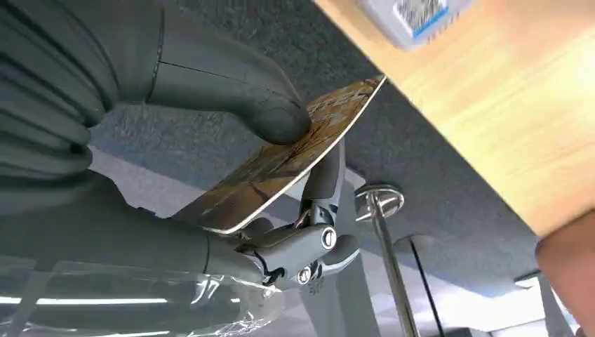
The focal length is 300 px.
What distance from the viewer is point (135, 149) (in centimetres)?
117.6

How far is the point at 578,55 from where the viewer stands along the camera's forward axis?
8.90 inches

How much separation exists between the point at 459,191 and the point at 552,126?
4.726ft

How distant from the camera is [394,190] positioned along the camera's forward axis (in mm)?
1496

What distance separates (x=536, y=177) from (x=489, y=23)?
0.22 meters

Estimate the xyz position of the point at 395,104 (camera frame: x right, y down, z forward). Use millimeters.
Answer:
(357, -241, 1111)

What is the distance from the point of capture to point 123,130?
3.590 ft

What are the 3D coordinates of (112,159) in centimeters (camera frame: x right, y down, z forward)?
(-73.1, -4.6, 118.9)

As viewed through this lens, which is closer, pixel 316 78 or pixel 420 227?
pixel 316 78

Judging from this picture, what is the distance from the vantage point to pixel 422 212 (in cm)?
172.2

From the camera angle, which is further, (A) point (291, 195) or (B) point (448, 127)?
(A) point (291, 195)

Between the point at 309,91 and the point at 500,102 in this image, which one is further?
the point at 309,91

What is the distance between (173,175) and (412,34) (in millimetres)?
1301

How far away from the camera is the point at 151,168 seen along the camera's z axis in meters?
1.27

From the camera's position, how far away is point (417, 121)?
1.18 meters

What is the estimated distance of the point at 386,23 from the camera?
17.4 centimetres

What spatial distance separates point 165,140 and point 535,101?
1.15m

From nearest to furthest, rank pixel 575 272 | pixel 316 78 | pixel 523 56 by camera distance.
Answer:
1. pixel 523 56
2. pixel 575 272
3. pixel 316 78

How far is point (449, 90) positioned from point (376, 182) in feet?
4.16

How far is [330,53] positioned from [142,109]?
664 millimetres

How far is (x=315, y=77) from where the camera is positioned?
3.389 feet

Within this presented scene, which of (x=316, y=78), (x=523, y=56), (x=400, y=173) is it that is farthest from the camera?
(x=400, y=173)

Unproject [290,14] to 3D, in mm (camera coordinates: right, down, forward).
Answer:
(-20, -443, 857)
